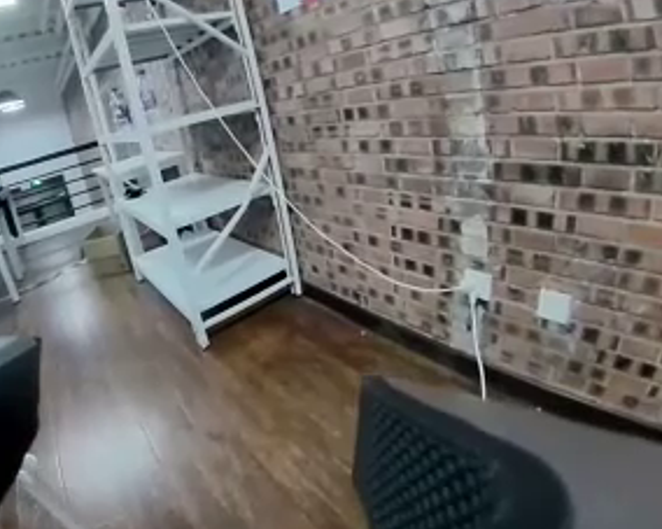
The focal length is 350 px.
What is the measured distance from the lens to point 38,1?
2.302 meters

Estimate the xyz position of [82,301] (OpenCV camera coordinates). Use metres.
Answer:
(-1.567, 0.325, 1.948)

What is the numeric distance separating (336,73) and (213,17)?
61.7 centimetres

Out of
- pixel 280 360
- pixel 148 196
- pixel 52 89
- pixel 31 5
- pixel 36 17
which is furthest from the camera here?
pixel 52 89

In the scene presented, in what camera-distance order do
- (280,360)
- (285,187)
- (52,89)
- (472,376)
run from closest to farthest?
(472,376) → (280,360) → (285,187) → (52,89)

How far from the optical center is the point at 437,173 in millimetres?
1122

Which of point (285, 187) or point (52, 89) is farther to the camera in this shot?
point (52, 89)

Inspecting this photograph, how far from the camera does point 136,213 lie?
62.13 inches

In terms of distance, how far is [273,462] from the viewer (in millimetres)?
1098

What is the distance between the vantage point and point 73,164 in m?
3.729

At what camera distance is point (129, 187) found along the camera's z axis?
6.202 ft

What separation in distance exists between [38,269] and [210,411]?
8.022 ft

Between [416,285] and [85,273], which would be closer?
[416,285]

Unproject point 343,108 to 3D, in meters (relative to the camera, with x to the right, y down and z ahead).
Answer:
(0.071, -0.550, 1.230)

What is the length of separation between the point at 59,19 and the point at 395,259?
14.774 ft

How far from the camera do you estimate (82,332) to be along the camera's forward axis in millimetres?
1666

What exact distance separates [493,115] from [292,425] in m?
1.116

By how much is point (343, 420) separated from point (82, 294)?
1882mm

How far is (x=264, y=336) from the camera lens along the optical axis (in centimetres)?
164.8

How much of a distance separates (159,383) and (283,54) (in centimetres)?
147.3

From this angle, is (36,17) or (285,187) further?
(36,17)

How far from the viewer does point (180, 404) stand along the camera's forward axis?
1286mm

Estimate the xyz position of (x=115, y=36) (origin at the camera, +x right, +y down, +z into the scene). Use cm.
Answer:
(-72.1, -81.1, 91.0)
